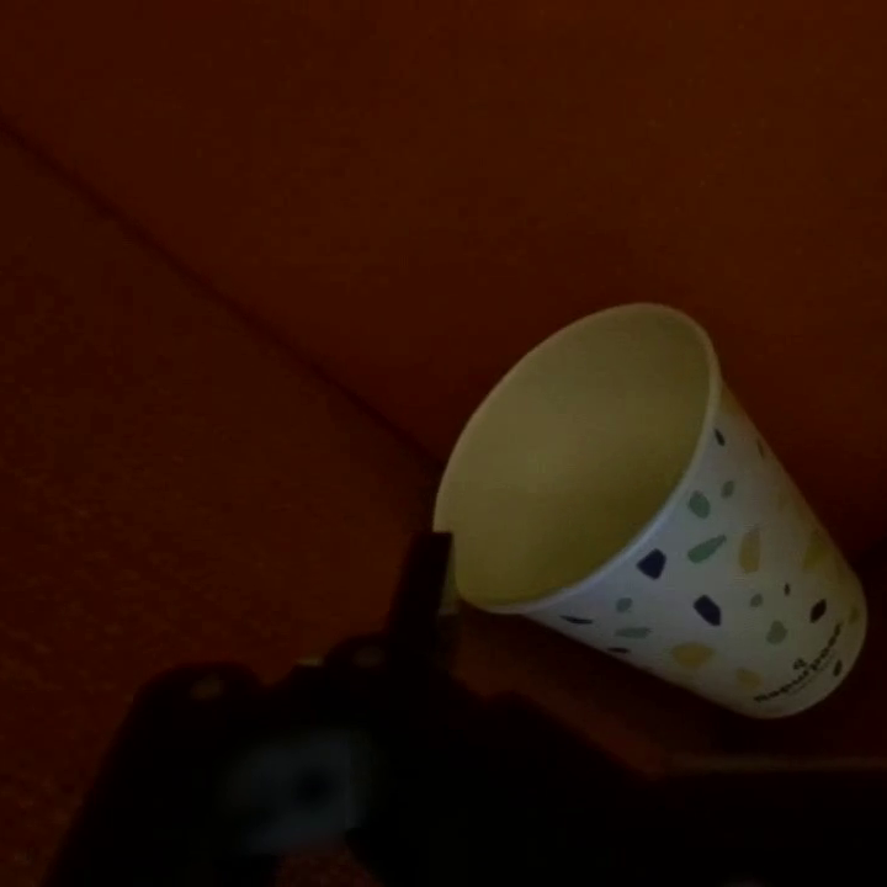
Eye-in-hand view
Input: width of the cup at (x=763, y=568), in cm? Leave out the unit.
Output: 7.5
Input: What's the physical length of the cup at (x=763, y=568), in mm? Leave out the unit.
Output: 120
